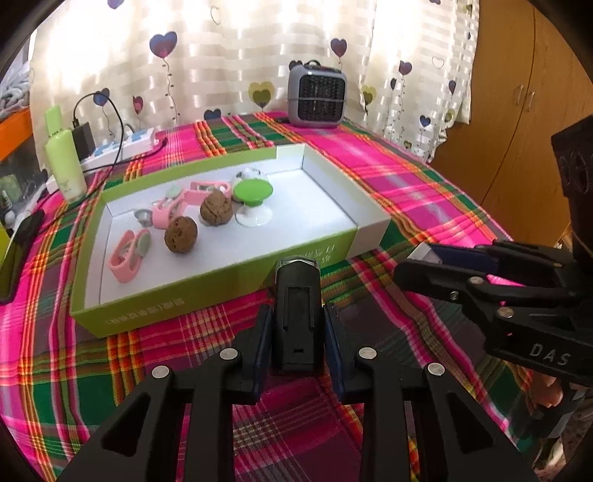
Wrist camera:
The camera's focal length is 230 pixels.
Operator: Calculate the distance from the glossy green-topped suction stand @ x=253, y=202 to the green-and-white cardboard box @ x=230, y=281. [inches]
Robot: Estimated: 3.1 inches.
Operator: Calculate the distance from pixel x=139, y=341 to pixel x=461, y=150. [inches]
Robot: Estimated: 44.8 inches.
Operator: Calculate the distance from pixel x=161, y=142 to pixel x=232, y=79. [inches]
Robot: Estimated: 9.5 inches.
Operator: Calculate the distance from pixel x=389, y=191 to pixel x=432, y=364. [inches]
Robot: Estimated: 9.5 inches.
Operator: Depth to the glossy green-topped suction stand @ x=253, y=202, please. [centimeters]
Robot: Depth: 18.3 centimeters.
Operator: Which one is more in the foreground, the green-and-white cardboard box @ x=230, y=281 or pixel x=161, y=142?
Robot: The green-and-white cardboard box @ x=230, y=281 is closest.
